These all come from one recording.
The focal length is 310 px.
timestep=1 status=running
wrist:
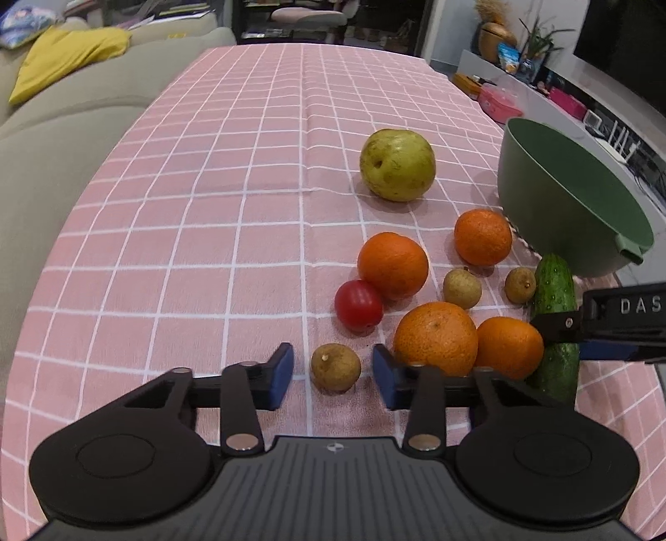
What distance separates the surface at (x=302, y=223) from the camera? Estimated at 228 mm.
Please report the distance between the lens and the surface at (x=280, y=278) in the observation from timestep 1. Roughly 198 mm.
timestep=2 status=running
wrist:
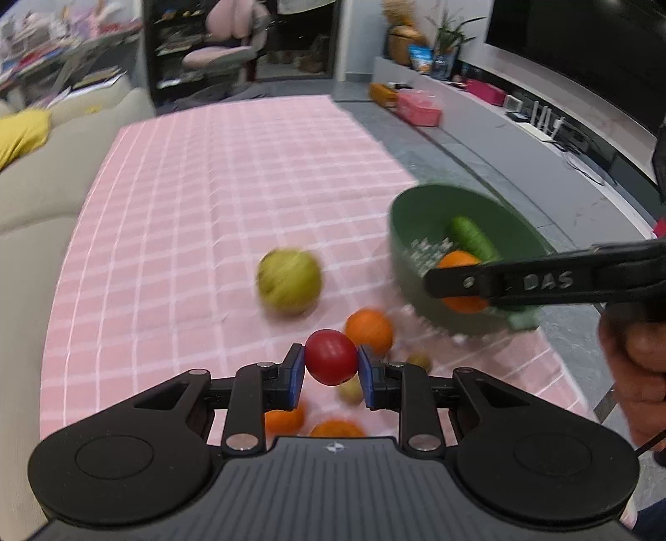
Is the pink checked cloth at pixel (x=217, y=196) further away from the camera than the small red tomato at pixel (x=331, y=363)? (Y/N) Y
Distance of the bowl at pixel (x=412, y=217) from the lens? Around 357 mm.
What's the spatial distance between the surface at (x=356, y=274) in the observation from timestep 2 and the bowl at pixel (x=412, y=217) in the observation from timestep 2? It's about 97 mm.
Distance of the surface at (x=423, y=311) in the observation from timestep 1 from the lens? 156 mm from the camera.
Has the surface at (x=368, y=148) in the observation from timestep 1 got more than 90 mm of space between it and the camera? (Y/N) Y
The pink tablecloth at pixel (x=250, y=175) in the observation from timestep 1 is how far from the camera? I'd say 260 mm.
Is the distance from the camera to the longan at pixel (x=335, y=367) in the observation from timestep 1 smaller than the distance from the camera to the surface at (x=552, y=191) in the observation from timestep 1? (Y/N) Y
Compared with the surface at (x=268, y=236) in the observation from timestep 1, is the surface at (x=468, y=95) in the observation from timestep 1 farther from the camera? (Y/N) Y
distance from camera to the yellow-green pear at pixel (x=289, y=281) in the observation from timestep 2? Its depth is about 268 mm.
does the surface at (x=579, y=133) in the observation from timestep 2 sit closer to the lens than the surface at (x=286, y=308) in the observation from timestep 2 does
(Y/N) N
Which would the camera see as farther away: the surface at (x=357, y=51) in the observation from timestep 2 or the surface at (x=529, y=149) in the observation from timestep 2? The surface at (x=357, y=51) in the observation from timestep 2 is more distant.
